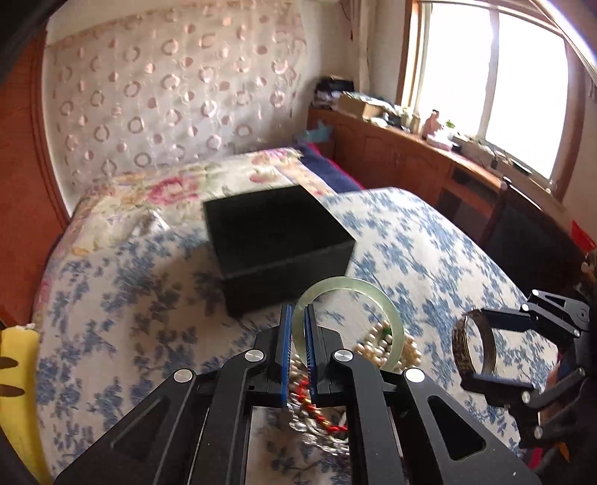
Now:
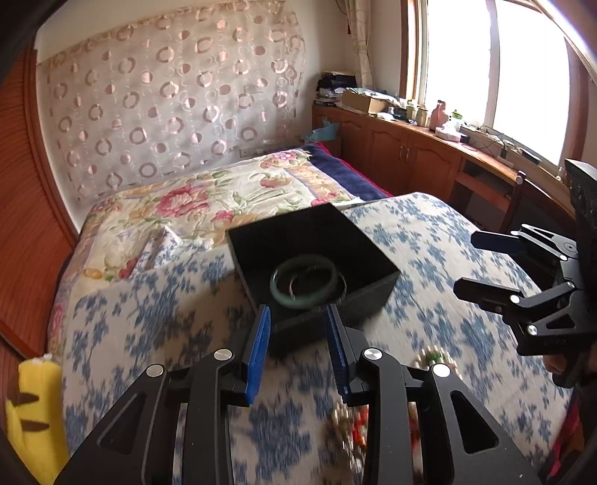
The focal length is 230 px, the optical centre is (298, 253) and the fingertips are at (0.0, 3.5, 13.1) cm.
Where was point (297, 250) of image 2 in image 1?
[267, 227]
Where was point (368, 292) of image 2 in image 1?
[320, 254]
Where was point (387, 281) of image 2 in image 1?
[341, 248]
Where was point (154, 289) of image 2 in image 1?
[134, 255]
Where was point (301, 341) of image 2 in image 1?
[256, 304]
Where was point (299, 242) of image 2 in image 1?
[269, 218]
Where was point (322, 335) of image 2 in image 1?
[278, 300]
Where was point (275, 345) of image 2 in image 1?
[232, 305]
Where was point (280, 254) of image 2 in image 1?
[250, 229]
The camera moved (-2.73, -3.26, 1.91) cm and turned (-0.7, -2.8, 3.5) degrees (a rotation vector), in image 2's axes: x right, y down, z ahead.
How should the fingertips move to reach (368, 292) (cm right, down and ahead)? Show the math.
In image 1: (320, 254)
Lens distortion: small
With the camera's turn undone = (320, 254) rotated by (0.7, 2.8, -3.5) degrees = (331, 249)
Parallax in y = 249 − 292 = -43 px
Pixels from centre = 249 − 253 = -4 px
Depth = (focal length × move down − pixels from centre × move ahead) ÷ parallax = (230 × (-3.26) − (-4) × 1.91) ÷ (-43) = (-749.8 − (-7.64)) ÷ (-43) = -742.16 ÷ (-43) = 17.3 cm
Right of the camera ≈ 5.5 cm
Down from the camera ≈ 3.0 cm
From the fingertips = (right, down, depth) − fingertips = (5.5, 3.0, 17.3) − (0.0, 3.5, 13.1) = (5.5, -0.5, 4.2) cm
Would closing now pinch that exact spot? no
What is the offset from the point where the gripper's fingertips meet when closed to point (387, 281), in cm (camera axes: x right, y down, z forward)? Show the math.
In image 1: (341, 248)
Lens distortion: small
With the camera's turn undone = (341, 248) rotated by (0.7, 2.8, -3.5) degrees = (352, 242)
Parallax in y = 242 − 281 = -39 px
Pixels from centre = 242 − 253 = -11 px
Depth = (focal length × move down − pixels from centre × move ahead) ÷ parallax = (230 × (-3.26) − (-11) × 1.91) ÷ (-39) = (-749.8 − (-21.01)) ÷ (-39) = -728.79 ÷ (-39) = 18.7 cm
Right of the camera ≈ 7.7 cm
Down from the camera ≈ 2.4 cm
From the fingertips = (right, down, depth) − fingertips = (7.7, 2.4, 18.7) − (0.0, 3.5, 13.1) = (7.7, -1.1, 5.6) cm
Would closing now pinch that exact spot? no
